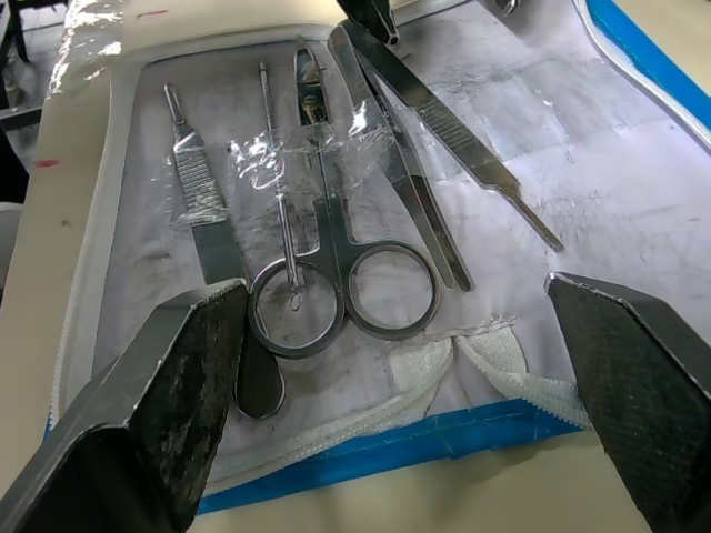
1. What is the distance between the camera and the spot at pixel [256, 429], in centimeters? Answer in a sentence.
Looking through the camera, the spot at pixel [256, 429] is about 9.1 cm away.
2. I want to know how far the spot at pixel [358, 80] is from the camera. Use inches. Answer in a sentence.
From the lens, the spot at pixel [358, 80] is about 5.8 in away.
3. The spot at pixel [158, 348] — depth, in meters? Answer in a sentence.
From where the picture was taken, the spot at pixel [158, 348] is about 0.064 m away.
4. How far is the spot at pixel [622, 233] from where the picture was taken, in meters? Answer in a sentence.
The distance from the camera to the spot at pixel [622, 233] is 0.108 m.
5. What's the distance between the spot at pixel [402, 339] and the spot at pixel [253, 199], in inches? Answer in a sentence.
Measured in 3D, the distance from the spot at pixel [402, 339] to the spot at pixel [253, 199] is 2.3 in.
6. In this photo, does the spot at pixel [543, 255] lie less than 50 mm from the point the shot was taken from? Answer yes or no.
no
